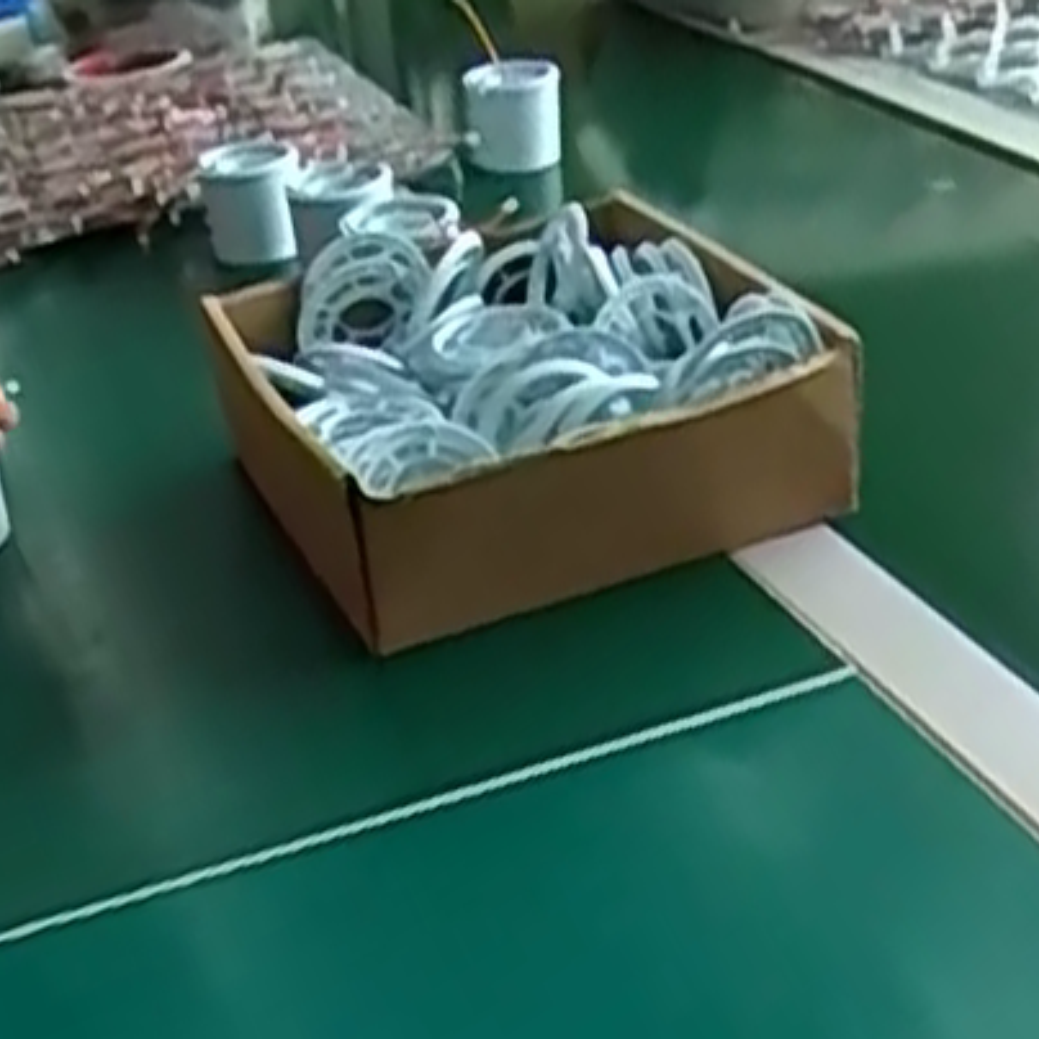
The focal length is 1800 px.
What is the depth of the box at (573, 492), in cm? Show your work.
Opposite edges: (256, 492), (861, 340)
Actual size ≈ 25.9 cm
Size in the image = √((861 - 256)² + (492 - 340)²) = 624 px
Depth = focal length · actual size / size in the image = 1800 · 25.9 / 624 = 74.7 cm
